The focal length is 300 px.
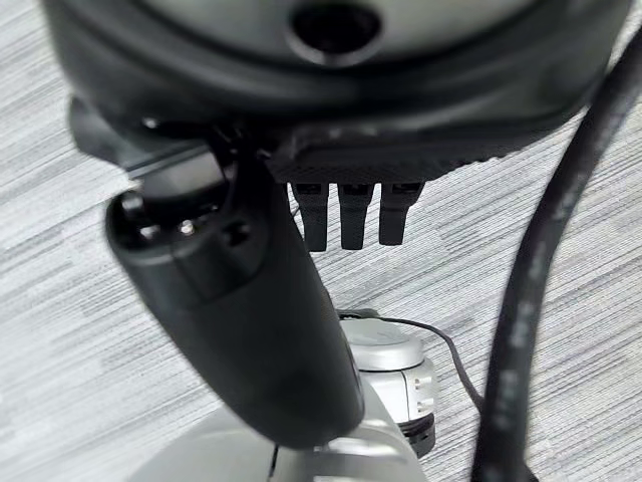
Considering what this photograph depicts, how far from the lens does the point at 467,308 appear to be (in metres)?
0.616

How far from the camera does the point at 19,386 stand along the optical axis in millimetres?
658

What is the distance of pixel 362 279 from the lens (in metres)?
0.634

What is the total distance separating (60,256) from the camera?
2.179ft

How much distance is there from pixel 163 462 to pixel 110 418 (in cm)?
67.7

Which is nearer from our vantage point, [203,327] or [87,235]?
[203,327]

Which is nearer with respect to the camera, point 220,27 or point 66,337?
point 220,27

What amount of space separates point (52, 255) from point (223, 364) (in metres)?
0.827

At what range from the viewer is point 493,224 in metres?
0.627

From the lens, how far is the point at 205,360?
0.063m

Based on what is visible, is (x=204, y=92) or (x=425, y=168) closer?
(x=204, y=92)

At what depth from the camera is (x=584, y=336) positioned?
609mm

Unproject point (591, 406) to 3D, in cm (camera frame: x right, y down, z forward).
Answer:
(53.9, 30.7, 60.0)

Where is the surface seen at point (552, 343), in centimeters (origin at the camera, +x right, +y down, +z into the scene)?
(46.5, 18.5, 61.0)

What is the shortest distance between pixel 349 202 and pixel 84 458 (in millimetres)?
845

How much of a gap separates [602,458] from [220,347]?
2.898ft

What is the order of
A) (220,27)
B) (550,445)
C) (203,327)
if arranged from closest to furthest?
(220,27)
(203,327)
(550,445)

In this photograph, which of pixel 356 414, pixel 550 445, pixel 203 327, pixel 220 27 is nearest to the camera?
pixel 220 27

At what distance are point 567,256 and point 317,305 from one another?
0.742 m

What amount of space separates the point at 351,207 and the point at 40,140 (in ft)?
2.817

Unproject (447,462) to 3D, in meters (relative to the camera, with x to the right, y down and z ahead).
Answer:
(0.249, 0.411, 0.595)

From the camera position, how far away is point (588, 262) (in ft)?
2.030

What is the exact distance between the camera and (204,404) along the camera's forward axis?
0.625 metres
